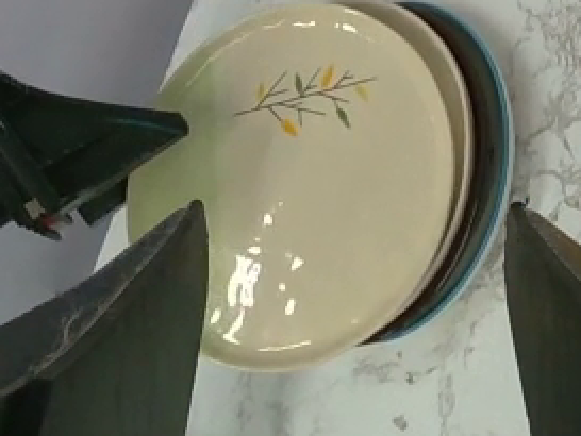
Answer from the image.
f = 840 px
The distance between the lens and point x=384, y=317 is 434 millimetres.
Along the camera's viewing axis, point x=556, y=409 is 109 millimetres out.
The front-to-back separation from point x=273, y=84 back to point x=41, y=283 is 352 millimetres.
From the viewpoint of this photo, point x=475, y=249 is 420 millimetres away.
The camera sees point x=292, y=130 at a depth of 513 millimetres.
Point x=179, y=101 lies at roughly 544 millimetres from the camera.
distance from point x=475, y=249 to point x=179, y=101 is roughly 227 millimetres
